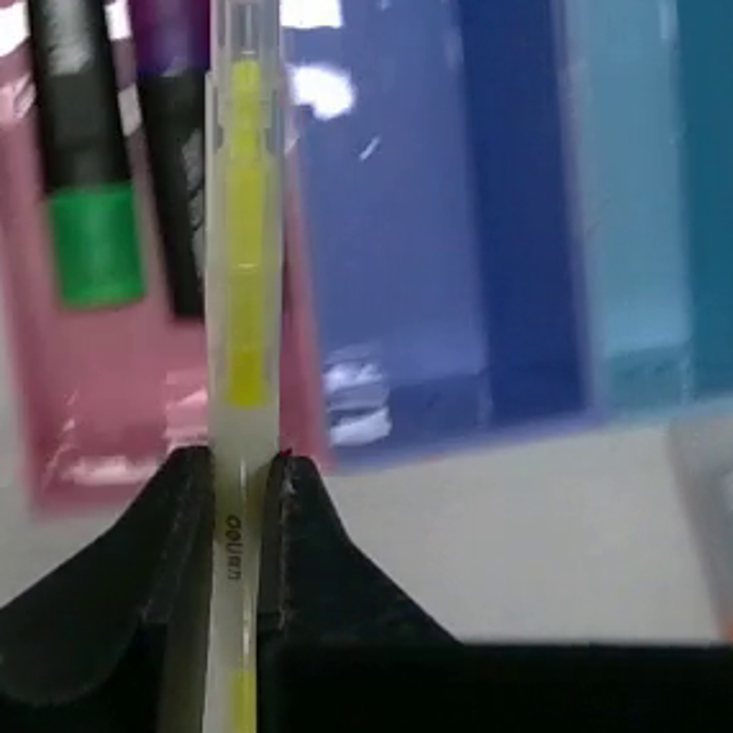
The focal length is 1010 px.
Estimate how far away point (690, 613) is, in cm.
36.0
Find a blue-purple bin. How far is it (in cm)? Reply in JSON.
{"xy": [416, 98], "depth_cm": 31.6}
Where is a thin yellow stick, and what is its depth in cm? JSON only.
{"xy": [244, 226], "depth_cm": 14.0}
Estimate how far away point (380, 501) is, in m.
0.334
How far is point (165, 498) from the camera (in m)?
0.121
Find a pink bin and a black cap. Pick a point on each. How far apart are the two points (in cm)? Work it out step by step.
Pink bin: pixel (85, 390), depth ≈ 30.8 cm
Black cap: pixel (75, 124), depth ≈ 28.2 cm
Offset across the image ≈ 7.5 cm
Depth offset = 30.8 − 28.2 = 2.6 cm
Straight-line distance = √(offset across the image² + depth offset²) = √(7.5² + 2.6²) = 7.9 cm
